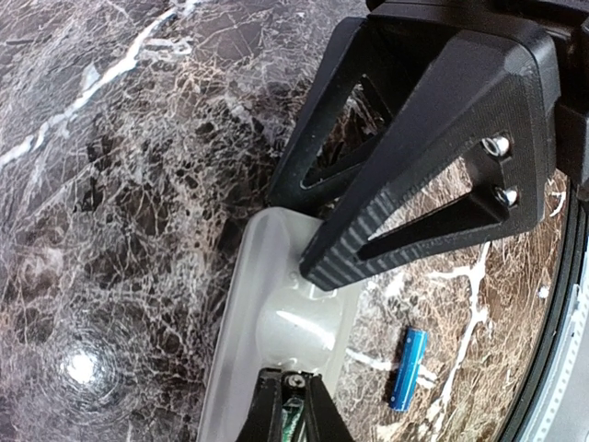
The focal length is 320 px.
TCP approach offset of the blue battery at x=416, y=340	0.04 m
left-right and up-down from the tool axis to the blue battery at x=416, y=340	0.06 m right, 0.02 m down
